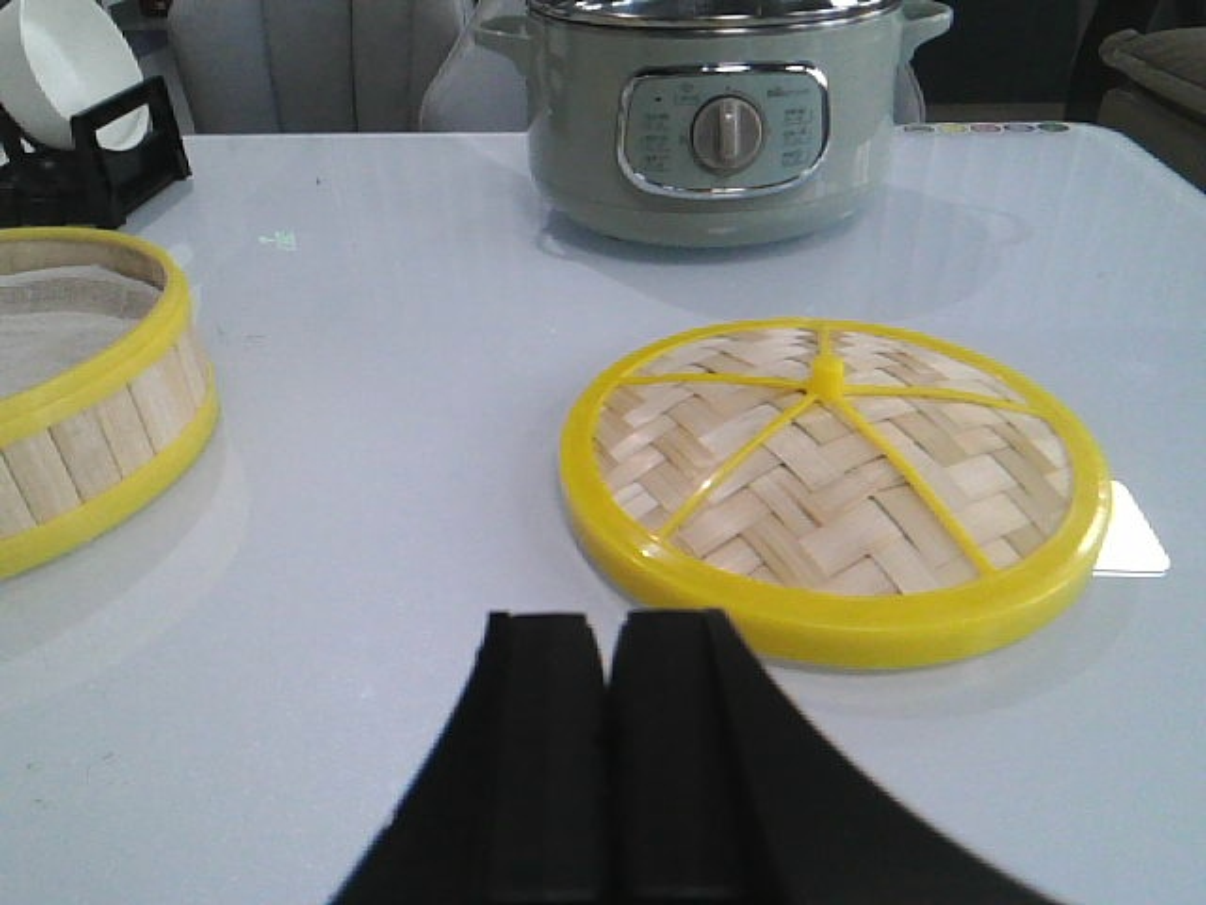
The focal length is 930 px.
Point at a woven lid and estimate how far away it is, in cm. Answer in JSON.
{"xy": [863, 489], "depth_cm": 33.6}
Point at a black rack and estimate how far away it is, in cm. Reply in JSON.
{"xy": [89, 183], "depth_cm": 65.5}
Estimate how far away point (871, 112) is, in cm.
56.5
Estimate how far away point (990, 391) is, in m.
0.403
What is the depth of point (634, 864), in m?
0.076
